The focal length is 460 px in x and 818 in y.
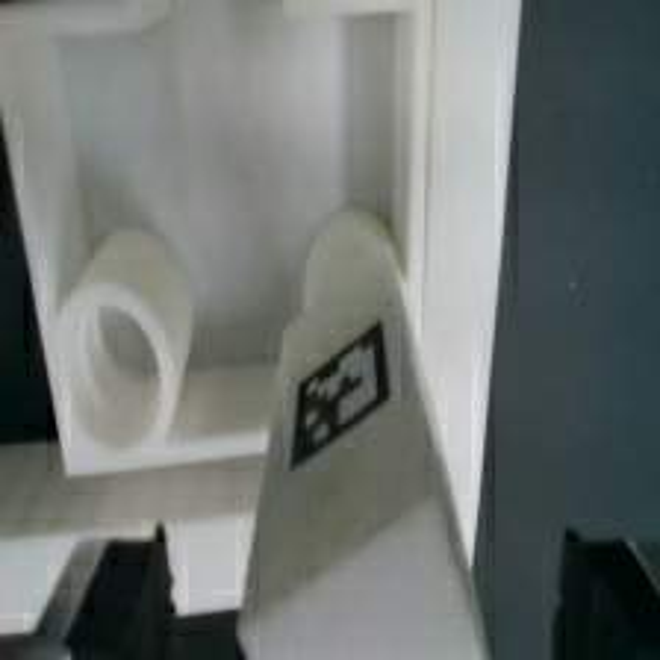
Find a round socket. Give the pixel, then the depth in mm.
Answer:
(119, 340), 156 mm

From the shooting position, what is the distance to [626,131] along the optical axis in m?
0.15

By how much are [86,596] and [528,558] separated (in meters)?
0.18

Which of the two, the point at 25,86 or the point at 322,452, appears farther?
the point at 25,86

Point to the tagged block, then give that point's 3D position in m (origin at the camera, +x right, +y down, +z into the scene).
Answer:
(355, 443), at (0.004, 0.012, 0.086)

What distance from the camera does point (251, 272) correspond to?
0.16m

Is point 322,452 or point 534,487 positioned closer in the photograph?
point 322,452

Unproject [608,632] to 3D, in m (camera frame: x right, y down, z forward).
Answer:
(0.043, 0.027, 0.073)

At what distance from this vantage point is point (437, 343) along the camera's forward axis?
134 mm

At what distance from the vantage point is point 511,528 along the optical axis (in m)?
0.19

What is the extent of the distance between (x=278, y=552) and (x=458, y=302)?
0.07 m

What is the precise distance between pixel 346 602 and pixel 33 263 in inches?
4.05

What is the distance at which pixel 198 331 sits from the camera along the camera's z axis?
0.16 metres

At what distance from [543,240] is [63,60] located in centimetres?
15.6

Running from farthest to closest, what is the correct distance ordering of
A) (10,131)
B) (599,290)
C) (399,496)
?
1. (599,290)
2. (10,131)
3. (399,496)

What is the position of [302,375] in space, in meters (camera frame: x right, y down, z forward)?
(-0.008, 0.007, 0.110)

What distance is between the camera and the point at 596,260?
0.544 ft

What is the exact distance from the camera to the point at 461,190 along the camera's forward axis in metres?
0.12

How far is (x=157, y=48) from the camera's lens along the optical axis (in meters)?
0.14
